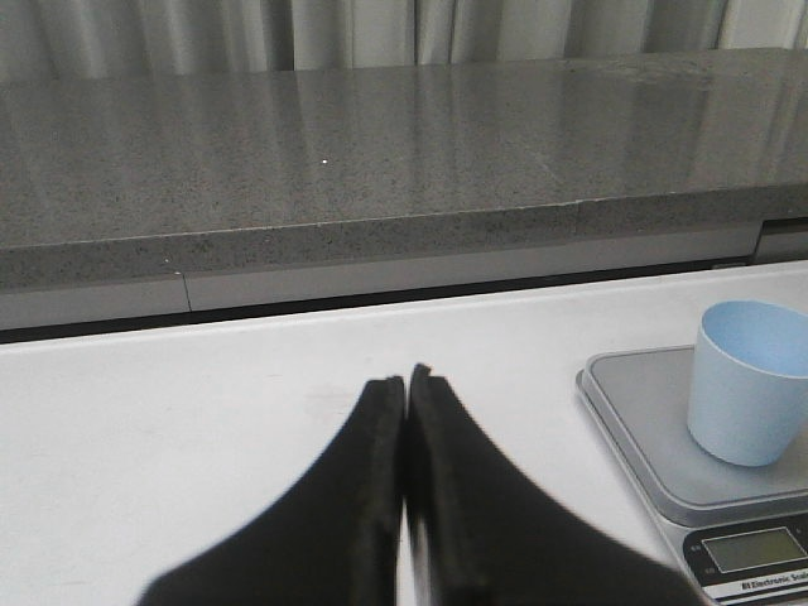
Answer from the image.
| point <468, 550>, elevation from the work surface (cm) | 28.4 |
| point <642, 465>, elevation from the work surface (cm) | 3.3 |
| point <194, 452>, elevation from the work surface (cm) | 0.0 |
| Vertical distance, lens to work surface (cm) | 34.2 |
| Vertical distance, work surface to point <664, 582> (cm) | 28.7 |
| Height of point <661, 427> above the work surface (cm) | 3.6 |
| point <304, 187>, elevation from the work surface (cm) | 9.5 |
